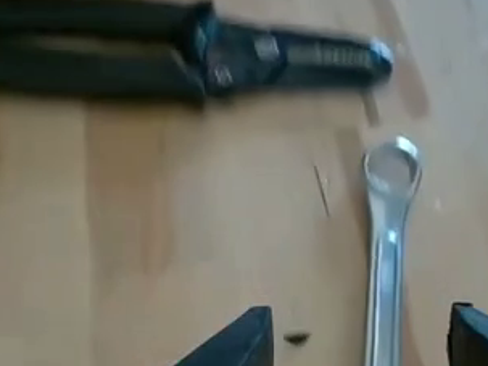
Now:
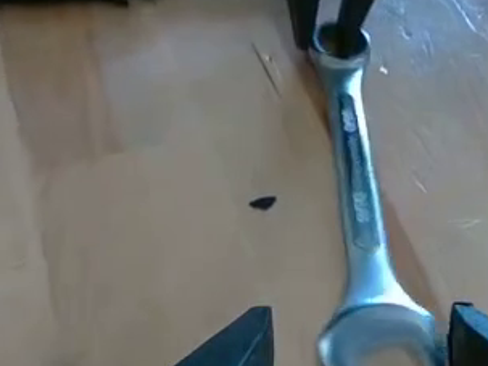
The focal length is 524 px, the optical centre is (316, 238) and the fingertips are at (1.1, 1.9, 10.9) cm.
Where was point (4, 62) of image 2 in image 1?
[85, 159]
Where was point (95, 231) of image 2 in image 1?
[141, 345]
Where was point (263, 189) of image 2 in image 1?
[299, 323]
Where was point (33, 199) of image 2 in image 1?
[91, 305]
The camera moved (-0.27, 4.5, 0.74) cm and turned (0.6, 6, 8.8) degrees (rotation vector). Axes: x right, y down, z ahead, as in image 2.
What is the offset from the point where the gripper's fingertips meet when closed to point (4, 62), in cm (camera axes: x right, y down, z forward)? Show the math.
Same point in image 1: (85, 159)
Lens distortion: small
With the camera's turn undone = (85, 159) rotated by (-0.6, -6, -8.8) degrees = (7, 203)
Disparity in y = 203 - 62 = 141 px
Pixels from centre = 203 - 238 = -35 px
Depth = (focal length * move down - pixels from centre * move ahead) / disparity = (524 * 4.5 - (-35) * 0.74) / 141 = (2358 - (-25.9)) / 141 = 2383.9 / 141 = 16.9 cm
Right of the camera ~ -10.2 cm
Down from the camera ~ -5.8 cm
Offset = (right, down, depth) - fingertips = (-10.2, -5.8, 16.9) - (1.1, 1.9, 10.9) = (-11.3, -7.7, 6.0) cm
If I closed now, would that point be between the fingertips? no
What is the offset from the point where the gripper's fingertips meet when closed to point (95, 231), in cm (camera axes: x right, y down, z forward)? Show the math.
Same point in image 1: (141, 345)
Lens distortion: small
With the camera's turn undone = (141, 345) rotated by (-0.6, -6, -8.8) degrees = (97, 386)
Disparity in y = 386 - 231 = 155 px
Pixels from centre = 386 - 238 = 148 px
Depth = (focal length * move down - pixels from centre * move ahead) / disparity = (524 * 4.5 - 148 * 0.74) / 155 = (2358 - 109.52) / 155 = 2248.48 / 155 = 14.5 cm
Right of the camera = (x - centre x) * depth / focal length = (95 - 316) * 14.5 / 524 = -6.1 cm
Down from the camera = (y - centre y) * depth / focal length = (231 - 238) * 14.5 / 524 = -0.2 cm
Offset = (right, down, depth) - fingertips = (-6.1, -0.2, 14.5) - (1.1, 1.9, 10.9) = (-7.2, -2.1, 3.6) cm
If I closed now, would that point be between the fingertips? no
